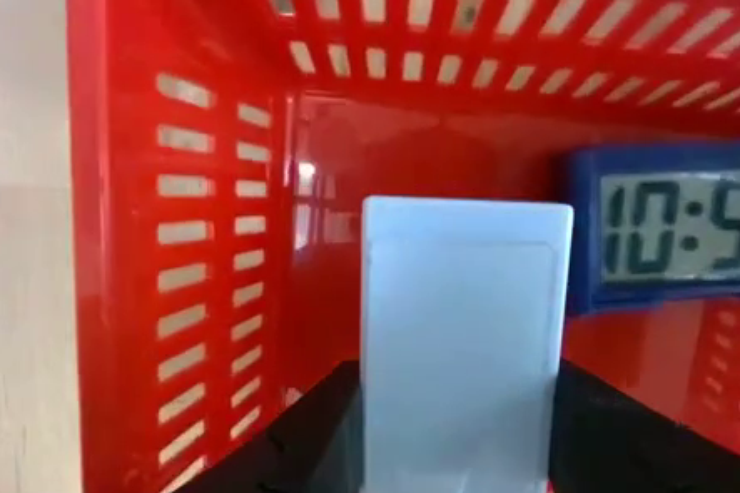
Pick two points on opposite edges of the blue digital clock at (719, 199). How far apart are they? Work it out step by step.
Physical size ≈ 3.3 cm
Endpoints: (717, 140), (723, 295)
Size in pixels = √((723 - 717)² + (295 - 140)²) = 155 px
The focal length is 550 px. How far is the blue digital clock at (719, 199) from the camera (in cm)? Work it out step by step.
Depth = focal length · physical size / size in pixels = 550 · 3.3 / 155 = 11.7 cm
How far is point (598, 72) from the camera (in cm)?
10.1
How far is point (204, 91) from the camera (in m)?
0.09
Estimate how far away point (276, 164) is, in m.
0.12
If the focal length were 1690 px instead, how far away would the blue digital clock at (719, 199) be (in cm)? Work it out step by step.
Depth = focal length · physical size / size in pixels = 1690 · 3.3 / 155 = 36.0 cm
